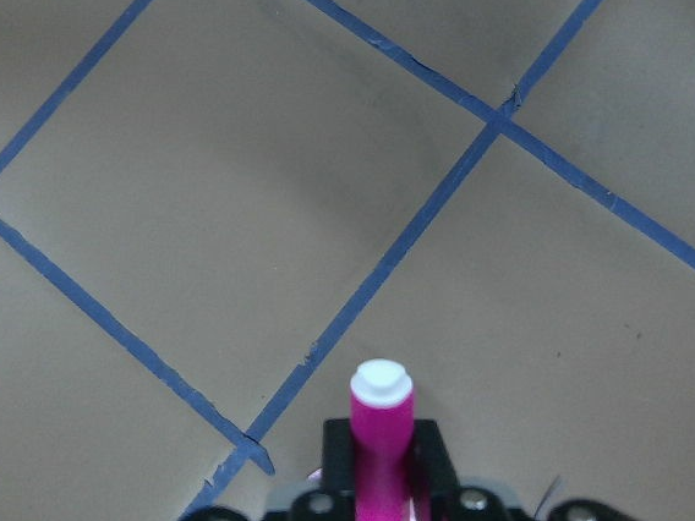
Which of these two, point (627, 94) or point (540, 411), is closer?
point (540, 411)

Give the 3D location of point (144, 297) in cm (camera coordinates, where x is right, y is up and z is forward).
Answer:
(-12.4, -2.3, 34.7)

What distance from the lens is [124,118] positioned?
0.365m

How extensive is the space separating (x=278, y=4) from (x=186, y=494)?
0.311m

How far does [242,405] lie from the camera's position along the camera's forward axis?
33.5 cm

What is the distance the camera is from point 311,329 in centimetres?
33.9

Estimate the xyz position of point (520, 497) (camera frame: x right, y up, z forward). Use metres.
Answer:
(0.096, -0.132, 0.320)

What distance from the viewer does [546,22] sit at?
36.0cm

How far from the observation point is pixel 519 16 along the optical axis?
0.362 m

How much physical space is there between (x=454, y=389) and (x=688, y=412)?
130mm

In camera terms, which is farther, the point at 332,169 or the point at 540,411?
the point at 332,169

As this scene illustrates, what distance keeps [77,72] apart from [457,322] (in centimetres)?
29.3

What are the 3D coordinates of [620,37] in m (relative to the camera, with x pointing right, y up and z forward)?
(0.171, 0.140, 0.356)

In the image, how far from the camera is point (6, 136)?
1.205ft

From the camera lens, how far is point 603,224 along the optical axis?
34.0cm

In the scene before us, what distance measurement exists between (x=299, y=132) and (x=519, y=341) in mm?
184

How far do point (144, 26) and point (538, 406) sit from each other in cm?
34.5

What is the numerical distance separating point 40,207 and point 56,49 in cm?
10.9

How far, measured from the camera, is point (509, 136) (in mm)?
351

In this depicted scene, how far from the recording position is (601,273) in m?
0.336

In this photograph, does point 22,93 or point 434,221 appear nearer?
point 434,221
